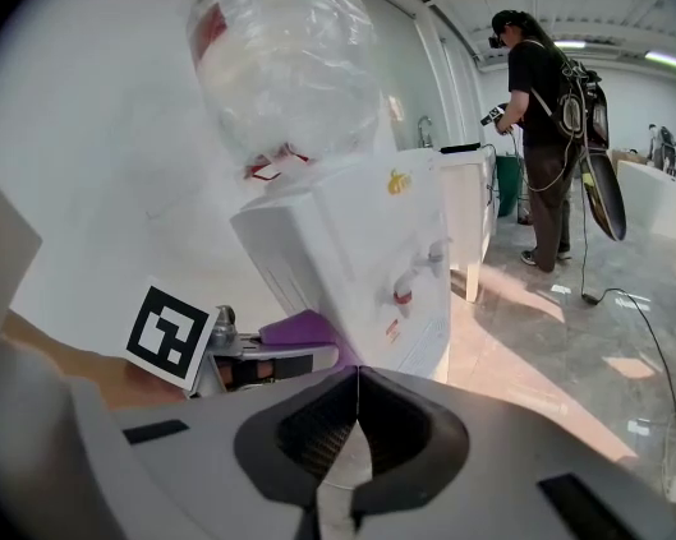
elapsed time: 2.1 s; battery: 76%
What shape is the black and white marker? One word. Square
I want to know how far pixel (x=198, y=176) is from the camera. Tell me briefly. Around 0.477 meters.
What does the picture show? A gripper's view of a white water dispenser with a plastic-wrapped bottle on top, with a person wearing a backpack standing in a bright room.
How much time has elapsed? 2.1 seconds have elapsed.
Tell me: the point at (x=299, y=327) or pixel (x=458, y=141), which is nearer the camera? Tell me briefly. The point at (x=299, y=327) is closer to the camera.
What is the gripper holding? Nothing
